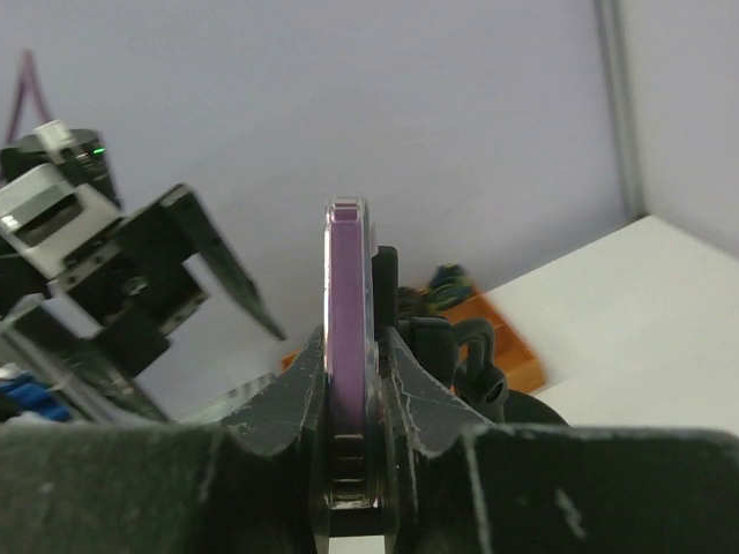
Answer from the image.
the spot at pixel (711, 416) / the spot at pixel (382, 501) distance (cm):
58
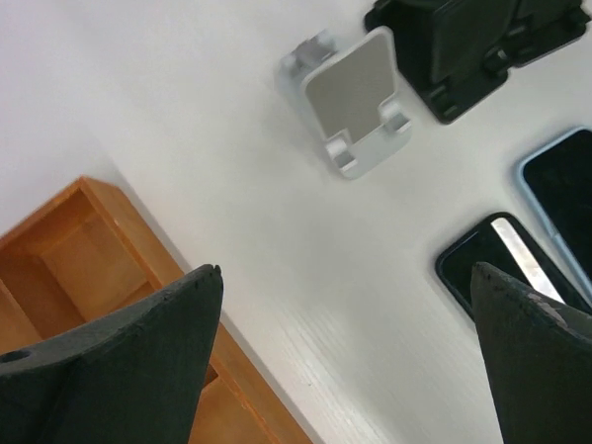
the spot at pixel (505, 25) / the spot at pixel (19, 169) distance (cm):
40
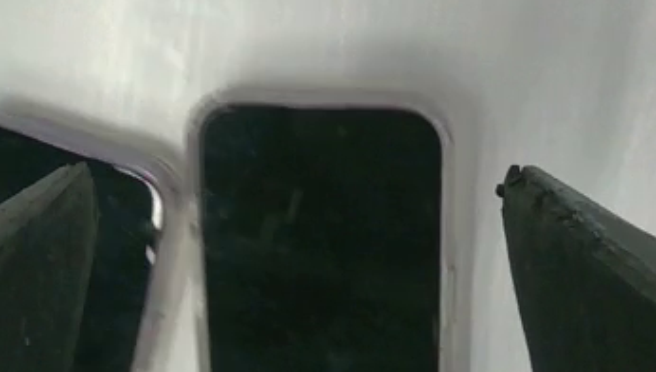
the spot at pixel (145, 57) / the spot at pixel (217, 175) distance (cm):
4
